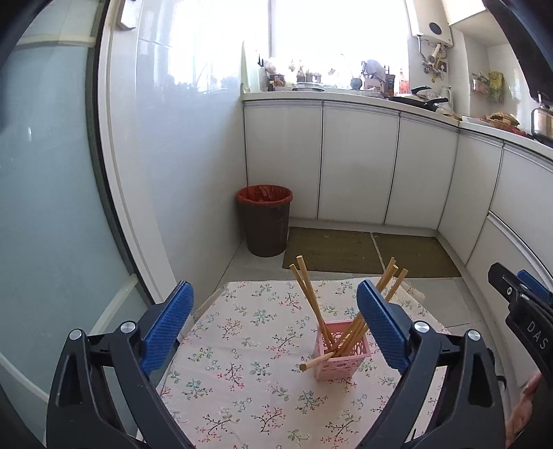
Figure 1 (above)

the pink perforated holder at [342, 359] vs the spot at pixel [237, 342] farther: the spot at pixel [237, 342]
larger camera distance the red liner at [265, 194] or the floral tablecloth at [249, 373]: the red liner
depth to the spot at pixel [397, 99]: 94.9 centimetres
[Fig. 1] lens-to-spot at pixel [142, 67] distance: 30.1 centimetres
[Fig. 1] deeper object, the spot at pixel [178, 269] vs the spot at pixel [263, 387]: the spot at pixel [178, 269]
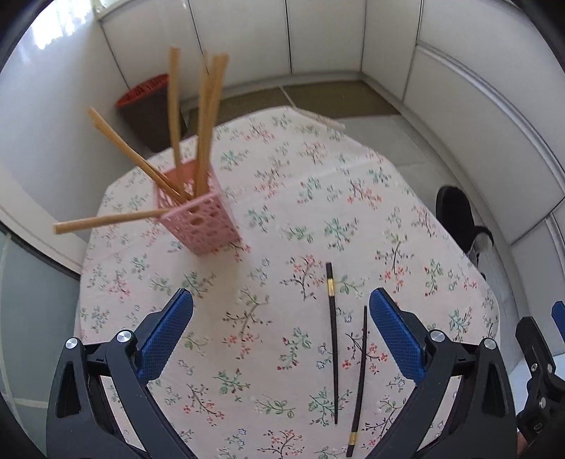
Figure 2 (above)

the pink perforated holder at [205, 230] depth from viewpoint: 24.0 centimetres
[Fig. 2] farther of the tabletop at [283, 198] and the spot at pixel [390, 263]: the tabletop at [283, 198]
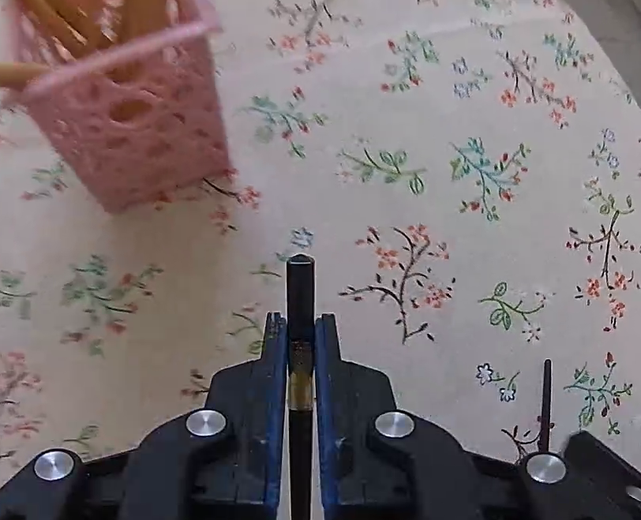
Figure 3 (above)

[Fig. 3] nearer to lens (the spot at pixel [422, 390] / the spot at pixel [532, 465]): the spot at pixel [532, 465]
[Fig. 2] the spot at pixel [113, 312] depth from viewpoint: 24.1 centimetres
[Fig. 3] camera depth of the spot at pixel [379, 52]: 25.9 centimetres
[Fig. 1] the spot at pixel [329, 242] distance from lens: 112.3 centimetres
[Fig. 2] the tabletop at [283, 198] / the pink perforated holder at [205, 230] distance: 12.2 centimetres
